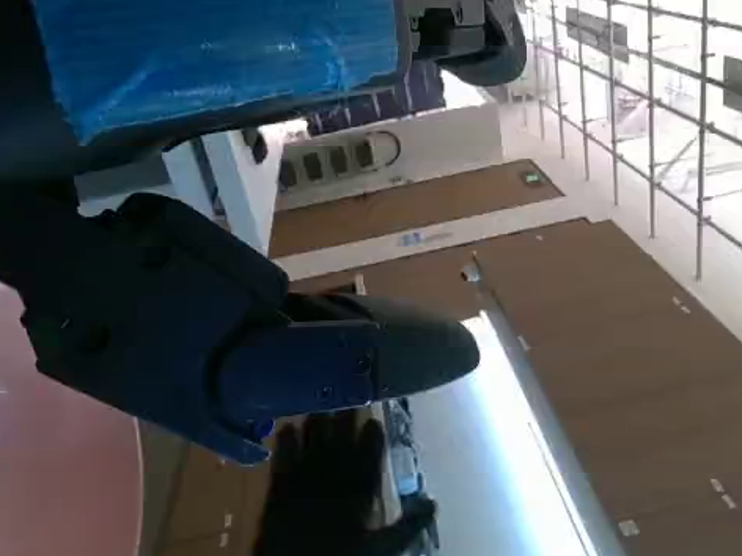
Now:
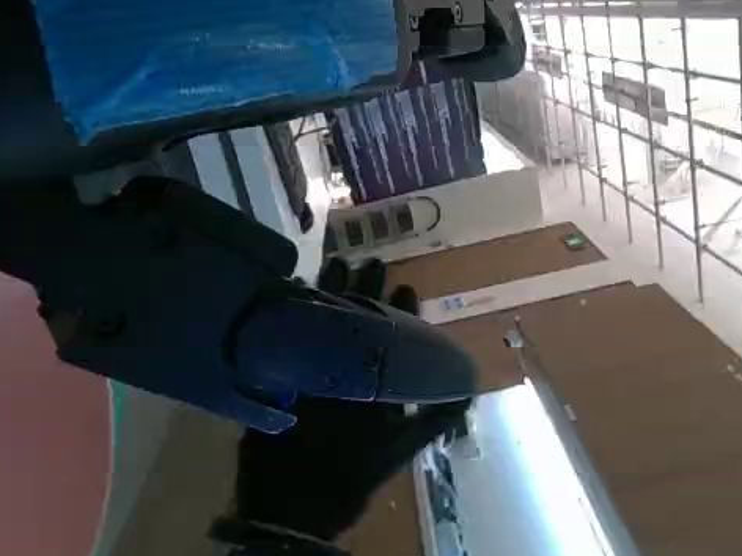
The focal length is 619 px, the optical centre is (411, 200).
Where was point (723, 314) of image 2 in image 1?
[673, 250]
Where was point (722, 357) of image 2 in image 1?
[670, 291]
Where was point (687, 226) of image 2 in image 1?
[643, 164]
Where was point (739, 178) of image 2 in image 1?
[695, 117]
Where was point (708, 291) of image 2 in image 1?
[659, 227]
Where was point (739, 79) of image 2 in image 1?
[701, 17]
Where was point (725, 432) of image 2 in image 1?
[669, 361]
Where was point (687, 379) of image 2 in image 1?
[636, 311]
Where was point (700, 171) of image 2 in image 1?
[658, 110]
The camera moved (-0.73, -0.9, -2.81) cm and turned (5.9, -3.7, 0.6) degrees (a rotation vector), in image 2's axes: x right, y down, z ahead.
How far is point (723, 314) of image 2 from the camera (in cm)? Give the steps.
Same point in image 1: (673, 250)
Lens distortion: small
Corrected for the turn = (673, 250) rotated by (-5.9, 3.7, -0.6) degrees = (726, 314)
Parallax in x = 726 - 723 = 3 px, too small to triangulate
Depth by eye ~ 336.5 cm
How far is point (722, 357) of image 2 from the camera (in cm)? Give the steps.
Same point in image 1: (670, 291)
Lens distortion: small
Corrected for the turn = (670, 291) rotated by (-5.9, 3.7, -0.6) degrees = (726, 358)
Parallax in x = 726 - 722 = 4 px, too small to triangulate
Depth by eye ~ 288.3 cm
